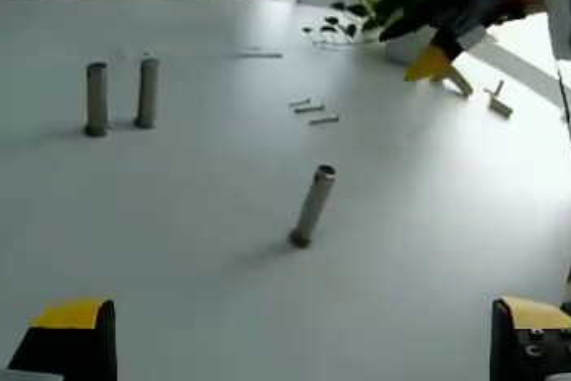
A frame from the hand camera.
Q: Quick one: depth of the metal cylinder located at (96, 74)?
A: about 250 millimetres
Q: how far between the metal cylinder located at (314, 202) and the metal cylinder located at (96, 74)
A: about 207 millimetres
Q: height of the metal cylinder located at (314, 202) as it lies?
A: about 62 millimetres
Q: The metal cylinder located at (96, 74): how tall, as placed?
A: about 62 millimetres
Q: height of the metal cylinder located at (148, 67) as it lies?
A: about 64 millimetres
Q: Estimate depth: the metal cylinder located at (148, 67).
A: about 280 millimetres
